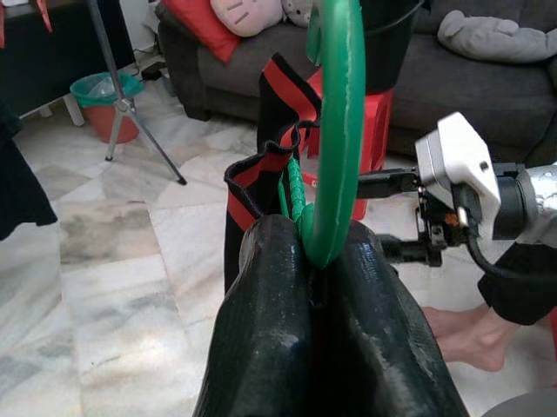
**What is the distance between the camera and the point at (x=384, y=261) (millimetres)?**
The depth of the point at (x=384, y=261) is 69 mm.

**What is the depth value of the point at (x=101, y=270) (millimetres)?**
In camera coordinates, the point at (x=101, y=270) has a depth of 1062 mm.

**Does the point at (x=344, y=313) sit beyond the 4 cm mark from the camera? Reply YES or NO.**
YES.

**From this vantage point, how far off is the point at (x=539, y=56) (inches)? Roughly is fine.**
Looking through the camera, the point at (x=539, y=56) is about 44 in away.

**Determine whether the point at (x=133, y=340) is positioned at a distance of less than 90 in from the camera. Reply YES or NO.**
YES.

